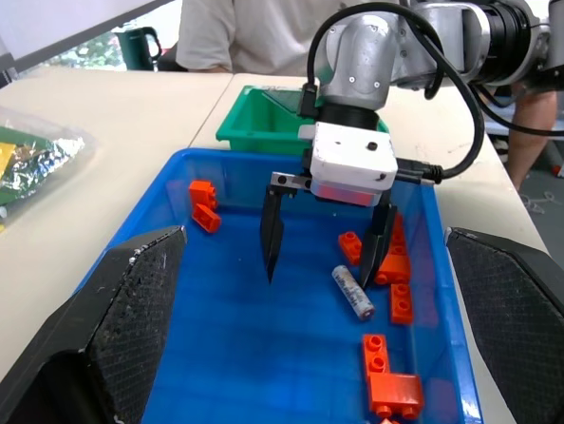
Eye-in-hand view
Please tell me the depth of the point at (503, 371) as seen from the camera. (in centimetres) 7.5 cm
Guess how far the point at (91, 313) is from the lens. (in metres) 0.061 m
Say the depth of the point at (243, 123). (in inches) 16.3 in
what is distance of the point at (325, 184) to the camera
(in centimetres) 20.8 cm
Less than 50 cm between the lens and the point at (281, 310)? yes
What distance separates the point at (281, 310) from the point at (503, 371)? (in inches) 8.6 in
